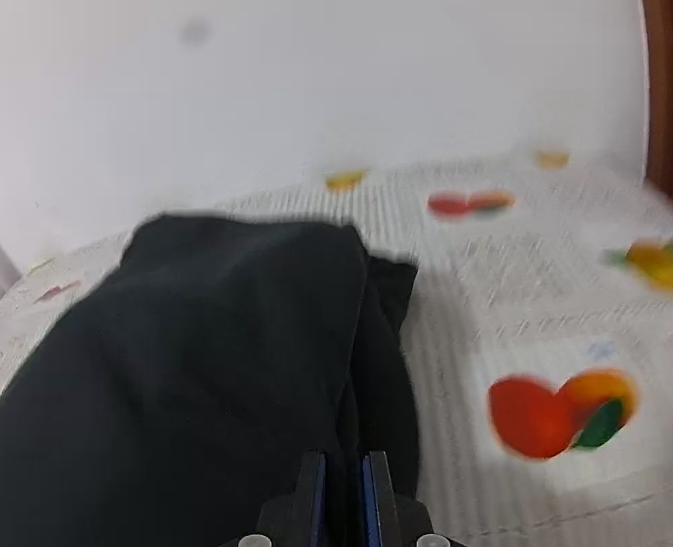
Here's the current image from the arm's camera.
How far into the scene is the surface at column 574, row 66, counting from the camera? (in centimetres) Roughly is fine. Answer: 41cm.
How far into the scene is the surface at column 516, row 505, counting from the camera? (in centimetres) Roughly is fine. Answer: 14cm.
How far into the scene is the surface at column 565, row 293, counting from the camera? (in centimetres) Roughly is fine. Answer: 25cm.
How far into the scene is the surface at column 234, row 191, counting from the camera? (in centimetres) Roughly is fine. Answer: 53cm.
How far into the scene is the surface at column 453, row 153, counting from the camera? (in centimetres) Roughly is fine. Answer: 49cm.
